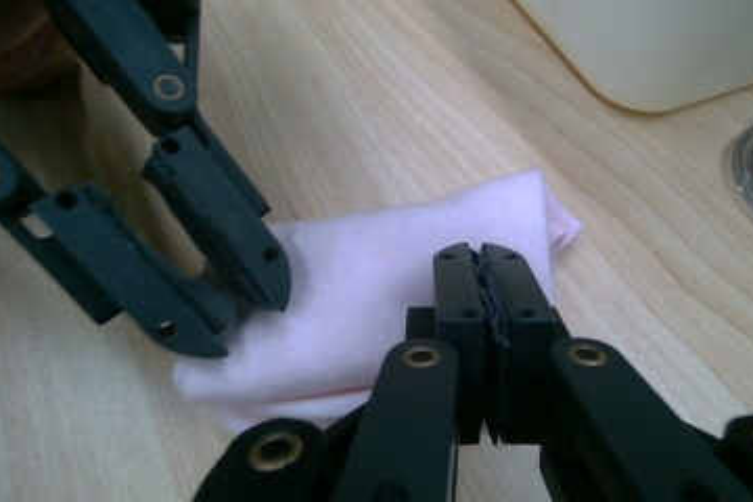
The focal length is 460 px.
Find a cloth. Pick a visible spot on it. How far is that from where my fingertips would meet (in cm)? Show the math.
Where the fingertips would meet: pixel (472, 277), depth ≈ 11.2 cm
Cloth: pixel (298, 371), depth ≈ 9.1 cm
Forward = object depth - fingertip depth = 9.1 - 11.2 = -2.1 cm
Right of the fingertips ≈ -3.6 cm
Down from the fingertips ≈ 1.8 cm
Straight-line distance = √(forward² + right² + down²) = √((-2.1)² + (-3.6)² + 1.8²) = 4.5 cm
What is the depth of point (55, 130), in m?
0.14
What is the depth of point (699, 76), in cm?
16.5
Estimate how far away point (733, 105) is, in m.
0.19
